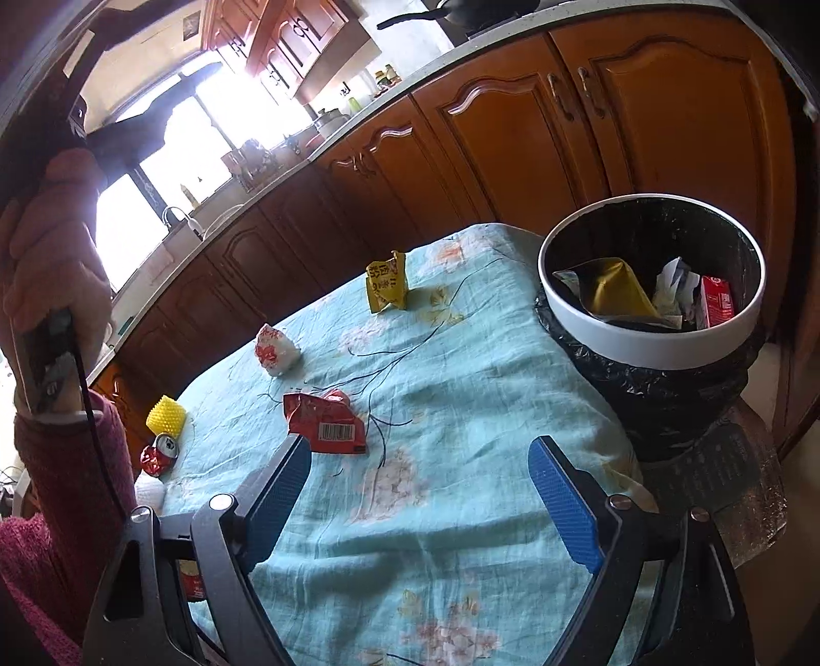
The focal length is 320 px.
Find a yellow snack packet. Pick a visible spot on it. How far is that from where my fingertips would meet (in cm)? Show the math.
Where the fingertips would meet: at (419, 438), depth ≈ 12.9 cm
Yellow snack packet: at (385, 278), depth ≈ 34.4 cm
Forward = object depth − fingertip depth = 34.4 − 12.9 = 21.5 cm
Right of the fingertips ≈ -3.5 cm
Down from the fingertips ≈ -11.8 cm
Distance = √(forward² + right² + down²) = √(21.5² + (-3.5)² + (-11.8)²) = 24.8 cm
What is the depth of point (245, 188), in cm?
151.9
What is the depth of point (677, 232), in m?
0.227
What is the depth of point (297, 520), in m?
0.216
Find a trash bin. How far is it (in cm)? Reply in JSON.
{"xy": [667, 384], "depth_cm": 15.0}
